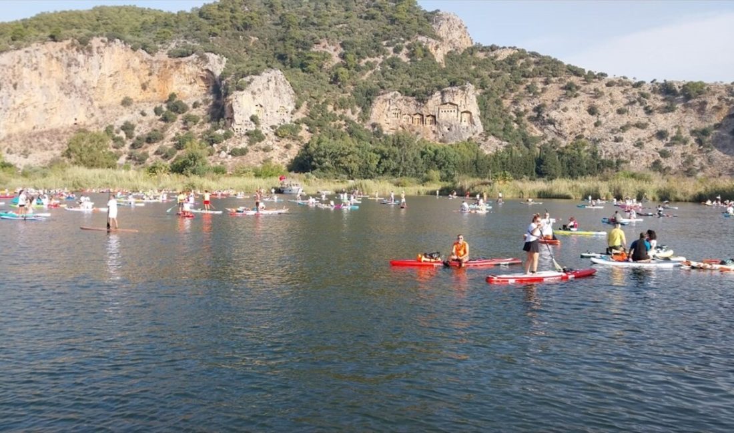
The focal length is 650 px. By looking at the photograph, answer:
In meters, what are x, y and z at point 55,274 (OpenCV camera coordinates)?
(-12.54, 2.32, 26.12)

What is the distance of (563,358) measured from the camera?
16.5 m

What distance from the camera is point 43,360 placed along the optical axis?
1537 cm

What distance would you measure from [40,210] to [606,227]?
5101 centimetres

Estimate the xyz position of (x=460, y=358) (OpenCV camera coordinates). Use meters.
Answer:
(2.35, 3.56, 16.28)

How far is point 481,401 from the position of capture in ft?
44.5

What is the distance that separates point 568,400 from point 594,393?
82cm

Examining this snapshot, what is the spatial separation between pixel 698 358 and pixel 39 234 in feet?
121

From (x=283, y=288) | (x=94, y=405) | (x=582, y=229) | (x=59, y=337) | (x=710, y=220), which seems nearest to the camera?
(x=94, y=405)

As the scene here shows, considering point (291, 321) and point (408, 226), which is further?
point (408, 226)

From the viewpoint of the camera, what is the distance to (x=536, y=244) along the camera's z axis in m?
26.7

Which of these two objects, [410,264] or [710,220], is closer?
[410,264]

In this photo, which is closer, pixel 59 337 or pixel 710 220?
pixel 59 337

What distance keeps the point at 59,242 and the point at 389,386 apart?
28.3 m

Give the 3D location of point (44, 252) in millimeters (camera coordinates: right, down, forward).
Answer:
(-15980, 1768, 32125)

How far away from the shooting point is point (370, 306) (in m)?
21.8

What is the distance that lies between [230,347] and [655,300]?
15.5 metres

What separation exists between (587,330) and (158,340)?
39.9ft

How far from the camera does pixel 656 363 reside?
16172mm

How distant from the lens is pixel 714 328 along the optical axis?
19656 millimetres

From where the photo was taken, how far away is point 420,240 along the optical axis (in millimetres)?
41094

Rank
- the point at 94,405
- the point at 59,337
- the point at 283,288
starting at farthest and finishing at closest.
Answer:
the point at 283,288 > the point at 59,337 > the point at 94,405

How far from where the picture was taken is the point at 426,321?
19.8 m
